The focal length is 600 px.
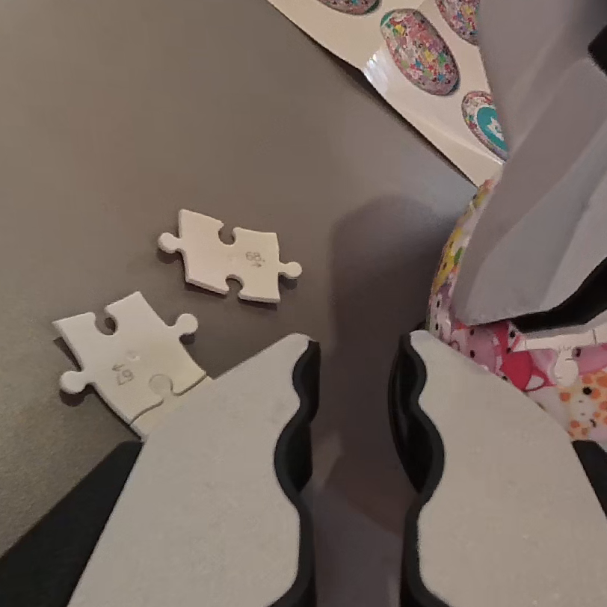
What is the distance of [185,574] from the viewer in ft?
0.23

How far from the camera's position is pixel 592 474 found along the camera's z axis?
8.1cm

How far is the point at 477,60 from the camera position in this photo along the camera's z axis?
313mm

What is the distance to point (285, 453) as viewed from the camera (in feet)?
0.30

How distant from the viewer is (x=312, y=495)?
0.16m

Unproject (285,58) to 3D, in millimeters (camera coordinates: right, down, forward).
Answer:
(-5, -90, 248)

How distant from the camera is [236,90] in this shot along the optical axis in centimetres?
22.7

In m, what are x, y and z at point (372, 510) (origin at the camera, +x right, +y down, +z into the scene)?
(0.021, 0.062, 0.167)

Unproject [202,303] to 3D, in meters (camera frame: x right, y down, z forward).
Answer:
(-0.028, 0.002, 0.179)

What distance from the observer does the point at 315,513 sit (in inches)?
6.29

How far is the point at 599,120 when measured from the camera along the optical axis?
0.281ft

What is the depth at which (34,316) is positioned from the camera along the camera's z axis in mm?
157

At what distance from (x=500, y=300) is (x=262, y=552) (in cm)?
6.8
